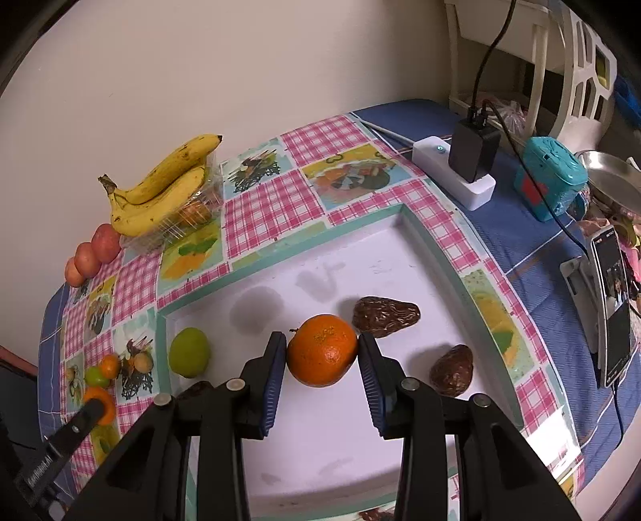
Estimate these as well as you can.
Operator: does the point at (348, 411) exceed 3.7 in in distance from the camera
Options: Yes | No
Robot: Yes
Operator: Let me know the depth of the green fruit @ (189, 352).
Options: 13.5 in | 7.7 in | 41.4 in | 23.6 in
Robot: 7.7 in
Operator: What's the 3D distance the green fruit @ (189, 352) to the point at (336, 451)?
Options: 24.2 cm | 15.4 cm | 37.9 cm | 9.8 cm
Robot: 15.4 cm
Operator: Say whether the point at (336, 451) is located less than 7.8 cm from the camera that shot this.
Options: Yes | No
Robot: No
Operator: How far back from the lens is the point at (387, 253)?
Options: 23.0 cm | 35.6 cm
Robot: 23.0 cm
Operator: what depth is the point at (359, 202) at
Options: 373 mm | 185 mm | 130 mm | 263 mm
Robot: 263 mm
